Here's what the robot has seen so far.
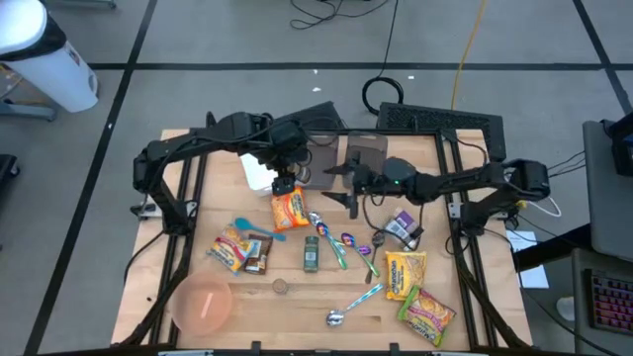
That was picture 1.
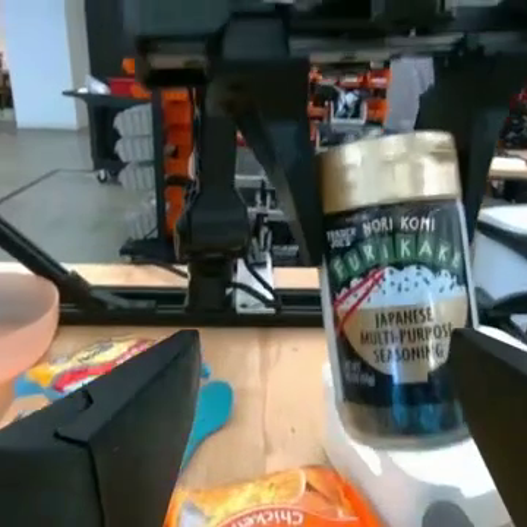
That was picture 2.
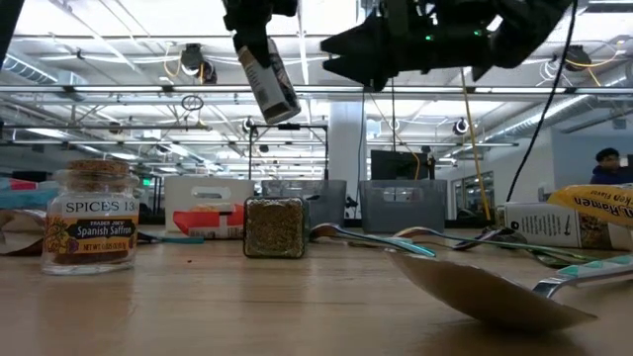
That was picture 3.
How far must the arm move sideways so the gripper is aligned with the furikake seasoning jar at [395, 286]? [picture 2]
3.1 centimetres right

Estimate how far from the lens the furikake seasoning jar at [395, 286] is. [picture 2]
16.5 centimetres

